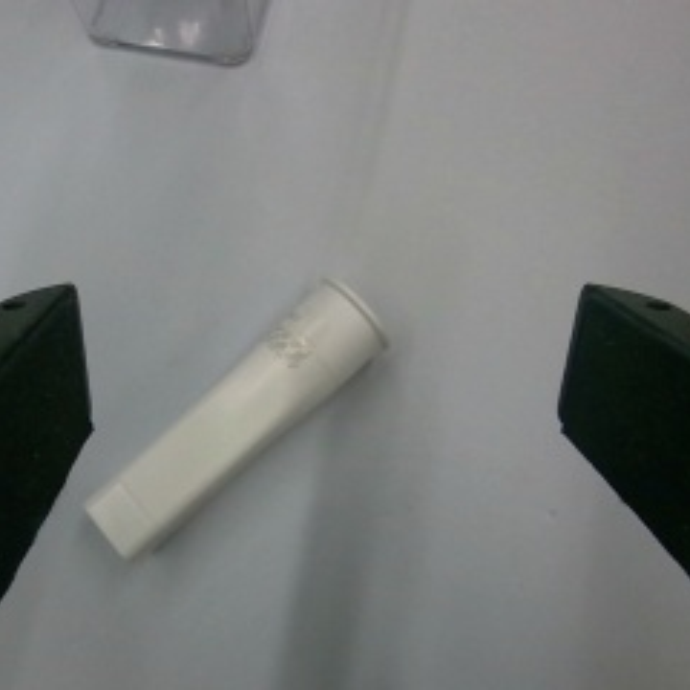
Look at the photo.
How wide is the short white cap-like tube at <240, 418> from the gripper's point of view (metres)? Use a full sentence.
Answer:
To fit around the short white cap-like tube at <240, 418>, the fingers should spread 0.02 m.
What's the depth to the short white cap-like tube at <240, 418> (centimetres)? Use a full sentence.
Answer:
The range from the camera to the short white cap-like tube at <240, 418> is 16 cm.
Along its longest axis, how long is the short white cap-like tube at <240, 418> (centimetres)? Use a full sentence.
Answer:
The true length of the short white cap-like tube at <240, 418>, not its pixel size, is 9 cm.
